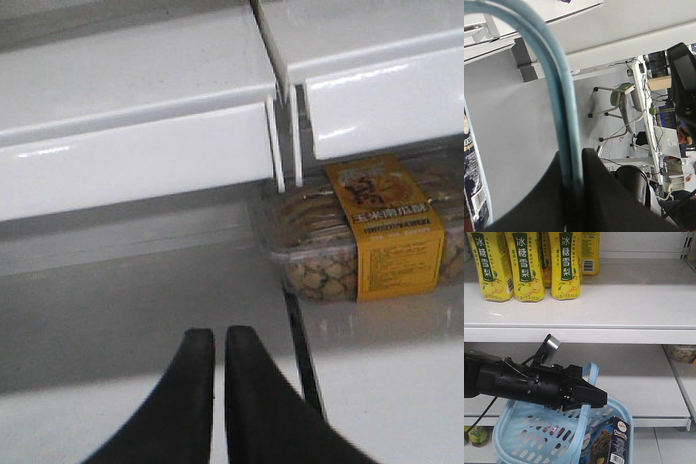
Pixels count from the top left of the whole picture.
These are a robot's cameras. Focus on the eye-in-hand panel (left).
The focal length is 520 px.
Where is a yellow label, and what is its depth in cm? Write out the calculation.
Pixel: (386, 226)
Edges: (353, 234), (437, 214)
Apparent span = sqrt((437 - 353)^2 + (234 - 214)^2) = 86 px
True span: about 7.5 cm
Depth = focal length * true span / apparent span = 520 * 7.5 / 86 = 45.3 cm
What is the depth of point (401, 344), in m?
0.47
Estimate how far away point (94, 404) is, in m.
0.48
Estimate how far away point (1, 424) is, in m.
0.48
